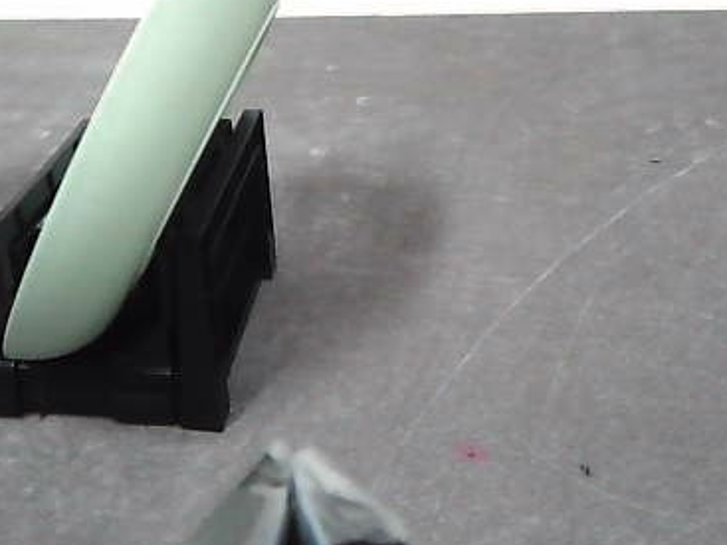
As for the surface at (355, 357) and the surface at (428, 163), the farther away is the surface at (428, 163).
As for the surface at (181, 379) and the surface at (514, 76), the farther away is the surface at (514, 76).
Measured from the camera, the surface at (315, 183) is 19 in away.
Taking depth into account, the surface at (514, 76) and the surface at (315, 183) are 8 in apart.
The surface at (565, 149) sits 21 in from the camera.
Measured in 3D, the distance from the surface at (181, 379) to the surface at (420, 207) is 8 in.
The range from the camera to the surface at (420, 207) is 18 in.
